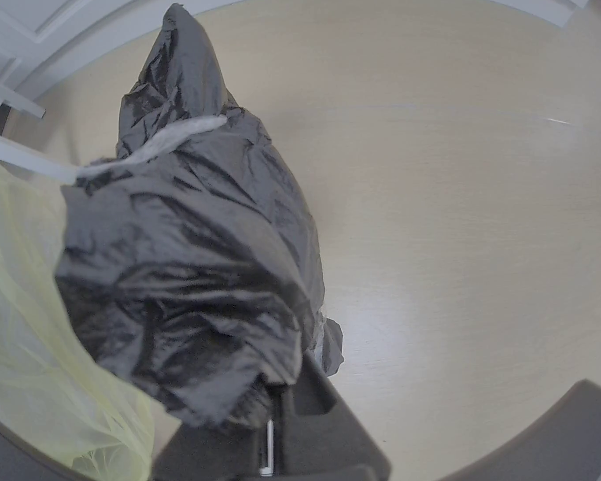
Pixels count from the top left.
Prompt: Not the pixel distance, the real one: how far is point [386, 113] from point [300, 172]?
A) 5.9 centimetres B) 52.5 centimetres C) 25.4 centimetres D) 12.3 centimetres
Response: D) 12.3 centimetres

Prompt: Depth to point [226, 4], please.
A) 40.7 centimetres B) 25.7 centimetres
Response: B) 25.7 centimetres

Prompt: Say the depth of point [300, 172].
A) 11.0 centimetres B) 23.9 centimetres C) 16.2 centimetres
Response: B) 23.9 centimetres

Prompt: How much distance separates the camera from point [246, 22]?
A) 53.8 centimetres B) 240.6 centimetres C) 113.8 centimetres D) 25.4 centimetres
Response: D) 25.4 centimetres

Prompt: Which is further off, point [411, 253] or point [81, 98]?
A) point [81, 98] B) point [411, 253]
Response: A) point [81, 98]

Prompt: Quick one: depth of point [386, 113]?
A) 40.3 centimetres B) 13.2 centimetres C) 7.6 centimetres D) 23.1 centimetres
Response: D) 23.1 centimetres

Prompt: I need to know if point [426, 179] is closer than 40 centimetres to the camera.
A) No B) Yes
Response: B) Yes

